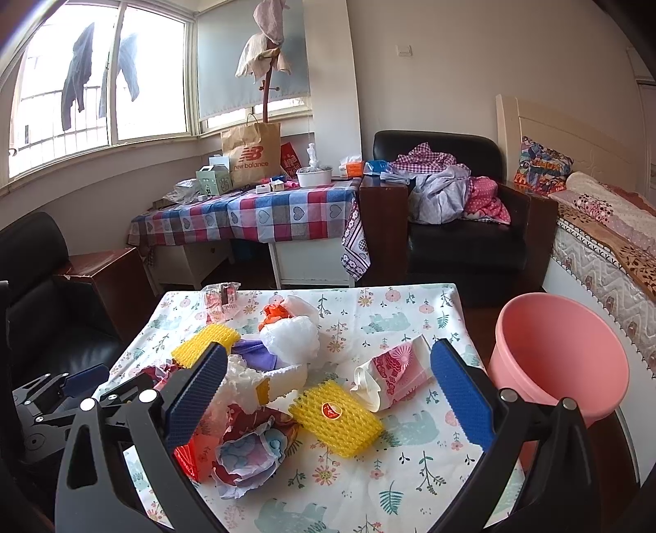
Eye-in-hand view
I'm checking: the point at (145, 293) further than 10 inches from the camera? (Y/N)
Y
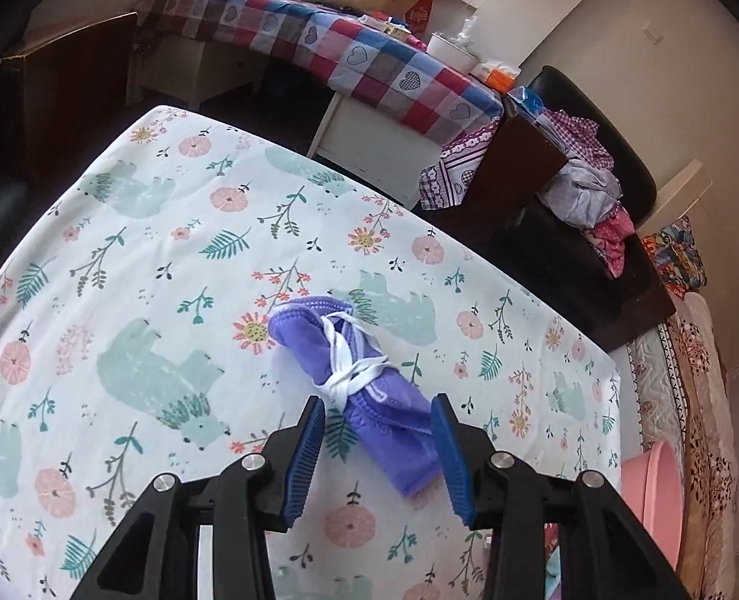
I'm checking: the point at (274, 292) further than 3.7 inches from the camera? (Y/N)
Y
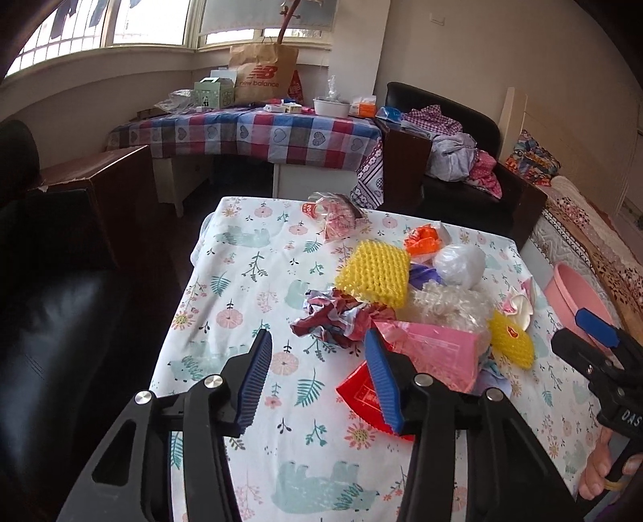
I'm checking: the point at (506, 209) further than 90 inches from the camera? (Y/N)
N
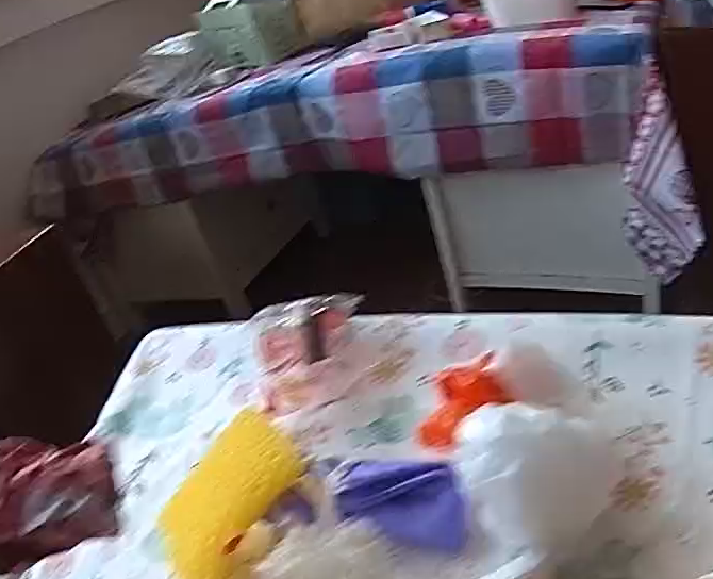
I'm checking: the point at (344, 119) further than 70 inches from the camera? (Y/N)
N
